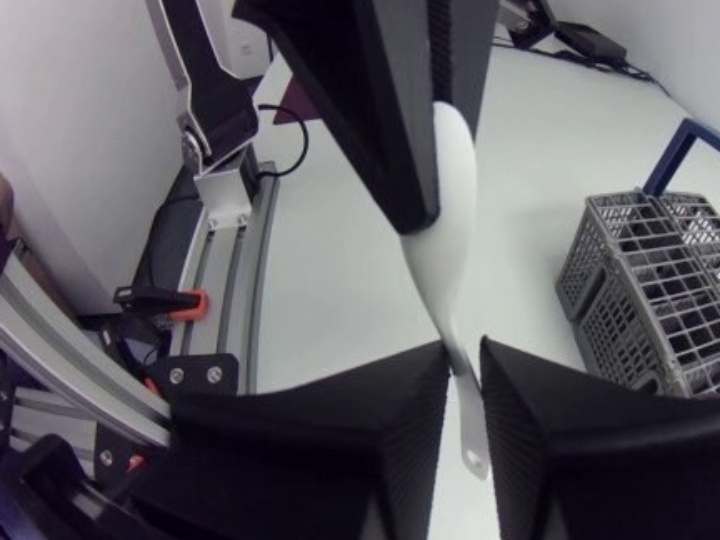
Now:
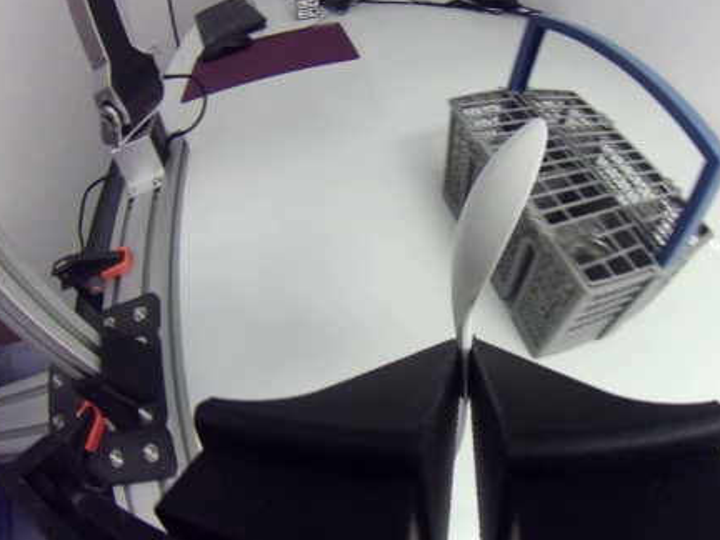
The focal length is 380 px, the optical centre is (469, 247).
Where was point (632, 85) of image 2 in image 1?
out of view
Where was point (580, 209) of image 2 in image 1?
[709, 348]
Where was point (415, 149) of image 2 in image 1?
[528, 228]
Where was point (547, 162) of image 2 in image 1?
[682, 290]
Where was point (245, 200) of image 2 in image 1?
[340, 259]
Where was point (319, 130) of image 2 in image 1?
hidden
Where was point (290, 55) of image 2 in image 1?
hidden
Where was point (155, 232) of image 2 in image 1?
[237, 280]
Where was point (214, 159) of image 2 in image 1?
[307, 200]
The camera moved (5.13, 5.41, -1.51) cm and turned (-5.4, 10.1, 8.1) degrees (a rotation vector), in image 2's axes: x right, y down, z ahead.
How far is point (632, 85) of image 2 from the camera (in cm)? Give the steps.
In image 1: out of view, so can't triangulate
Depth: about 71.5 cm
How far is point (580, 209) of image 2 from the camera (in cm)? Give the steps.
In image 1: (709, 348)
Lens distortion: too large to triangulate
Depth: about 26.3 cm
